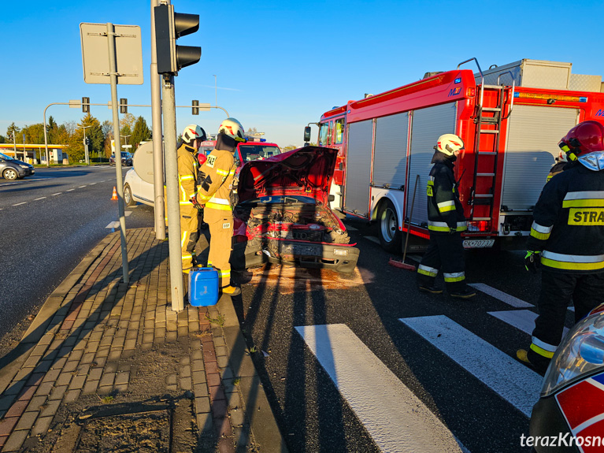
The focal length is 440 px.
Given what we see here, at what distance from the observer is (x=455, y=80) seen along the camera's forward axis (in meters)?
6.52

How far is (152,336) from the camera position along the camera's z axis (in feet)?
13.3

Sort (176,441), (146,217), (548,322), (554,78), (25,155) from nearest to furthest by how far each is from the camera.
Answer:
(176,441) < (548,322) < (554,78) < (146,217) < (25,155)

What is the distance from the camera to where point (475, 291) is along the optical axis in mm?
6118

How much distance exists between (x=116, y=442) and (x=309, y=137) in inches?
431

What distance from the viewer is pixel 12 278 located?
616 centimetres

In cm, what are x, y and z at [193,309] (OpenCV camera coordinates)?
(-118, 90, 475)

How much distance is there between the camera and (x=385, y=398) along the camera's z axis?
3297mm

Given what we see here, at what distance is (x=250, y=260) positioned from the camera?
248 inches

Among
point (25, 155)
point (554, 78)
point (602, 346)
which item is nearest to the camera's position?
point (602, 346)

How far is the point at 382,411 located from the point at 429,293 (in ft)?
10.3

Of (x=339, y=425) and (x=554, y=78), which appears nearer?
(x=339, y=425)

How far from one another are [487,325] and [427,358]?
1.29m

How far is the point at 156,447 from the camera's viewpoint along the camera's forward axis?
2.50 m

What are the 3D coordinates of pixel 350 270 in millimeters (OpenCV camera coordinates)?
(725, 656, 6511)

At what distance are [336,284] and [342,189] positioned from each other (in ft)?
17.0

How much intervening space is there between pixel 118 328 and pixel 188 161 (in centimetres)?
275

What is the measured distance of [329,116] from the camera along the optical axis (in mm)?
11699

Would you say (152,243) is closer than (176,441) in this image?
No

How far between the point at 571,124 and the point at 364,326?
509cm

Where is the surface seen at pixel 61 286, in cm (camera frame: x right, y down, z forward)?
(-300, 75, 541)

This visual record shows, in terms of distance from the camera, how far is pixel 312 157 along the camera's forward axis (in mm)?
7249

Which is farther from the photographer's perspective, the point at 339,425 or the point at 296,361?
the point at 296,361
